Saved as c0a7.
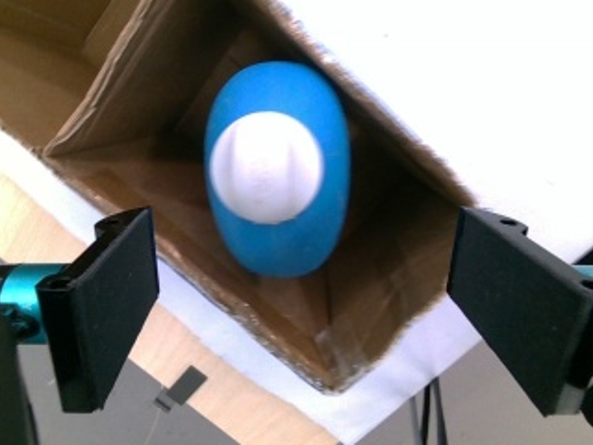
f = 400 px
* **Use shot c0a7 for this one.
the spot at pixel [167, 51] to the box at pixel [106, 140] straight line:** 5.1 cm
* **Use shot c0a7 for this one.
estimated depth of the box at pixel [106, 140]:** 18.4 cm
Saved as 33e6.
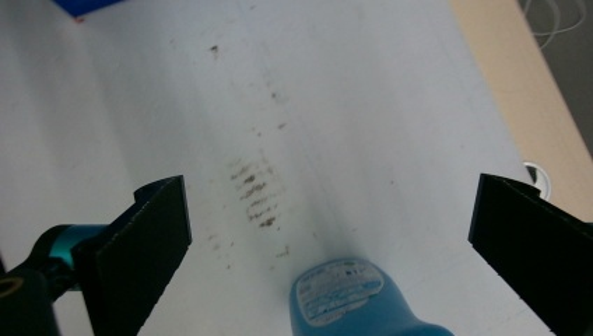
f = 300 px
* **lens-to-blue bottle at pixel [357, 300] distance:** 19.9 cm
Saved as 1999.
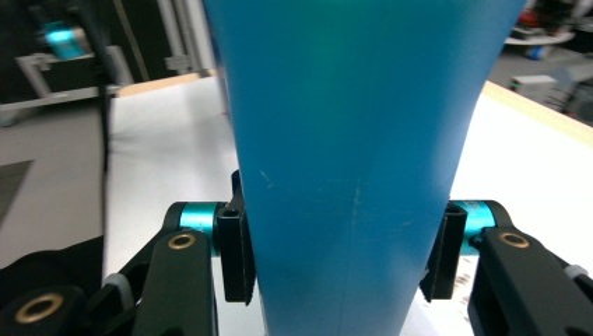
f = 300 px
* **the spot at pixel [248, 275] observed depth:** 8.7 cm
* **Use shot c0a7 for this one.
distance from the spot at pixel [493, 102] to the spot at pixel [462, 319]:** 16.9 cm
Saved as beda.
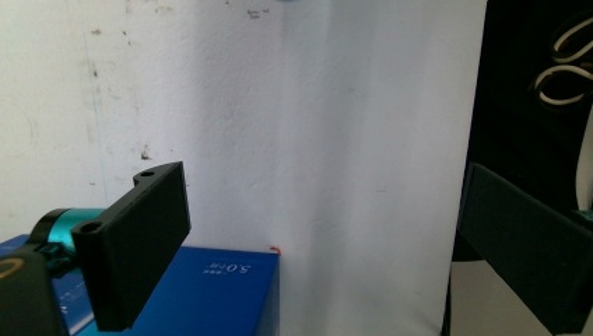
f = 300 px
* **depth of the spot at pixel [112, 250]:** 6.3 cm
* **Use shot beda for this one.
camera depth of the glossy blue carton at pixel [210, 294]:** 20.4 cm
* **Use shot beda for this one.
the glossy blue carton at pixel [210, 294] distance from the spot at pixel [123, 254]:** 15.4 cm
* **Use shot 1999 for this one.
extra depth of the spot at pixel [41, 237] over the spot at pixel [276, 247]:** 108.3 cm
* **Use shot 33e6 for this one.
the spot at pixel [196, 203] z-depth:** 29.3 cm
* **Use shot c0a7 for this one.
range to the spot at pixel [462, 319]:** 33.6 cm
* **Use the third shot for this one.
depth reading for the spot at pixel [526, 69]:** 242.1 cm
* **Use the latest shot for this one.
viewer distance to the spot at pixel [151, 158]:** 25.4 cm
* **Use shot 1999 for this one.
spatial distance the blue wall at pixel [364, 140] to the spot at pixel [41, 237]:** 149.9 cm
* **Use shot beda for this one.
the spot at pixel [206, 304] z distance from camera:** 19.4 cm
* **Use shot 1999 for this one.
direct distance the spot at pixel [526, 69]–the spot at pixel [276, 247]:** 311.2 cm
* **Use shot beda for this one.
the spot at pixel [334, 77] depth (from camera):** 22.7 cm
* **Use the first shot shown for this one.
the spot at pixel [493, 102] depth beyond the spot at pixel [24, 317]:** 22.4 cm
